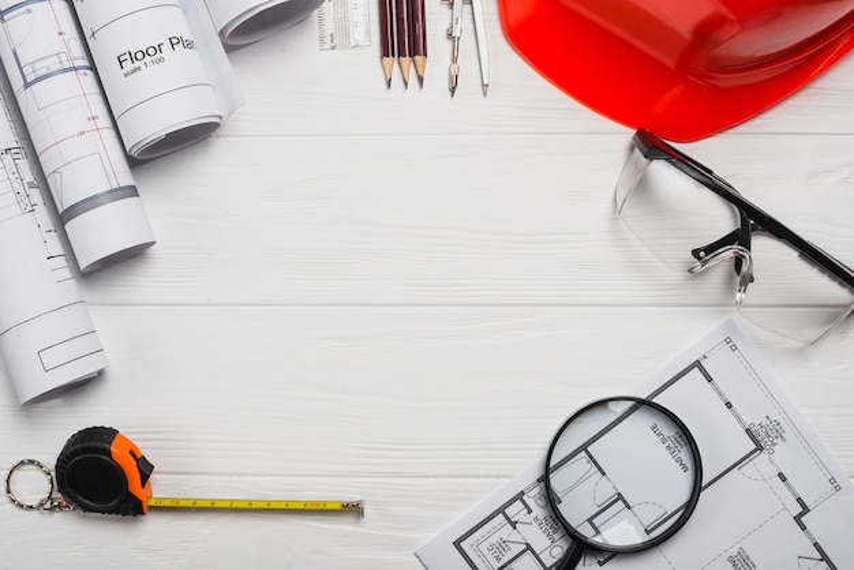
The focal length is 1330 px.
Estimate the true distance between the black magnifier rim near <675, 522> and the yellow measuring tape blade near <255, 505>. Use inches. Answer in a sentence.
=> That's roughly 8.5 in.
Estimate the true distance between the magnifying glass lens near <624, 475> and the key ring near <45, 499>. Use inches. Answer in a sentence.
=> That's roughly 11.9 in.
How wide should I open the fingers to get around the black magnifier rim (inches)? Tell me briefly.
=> The black magnifier rim: about 3.2 in.
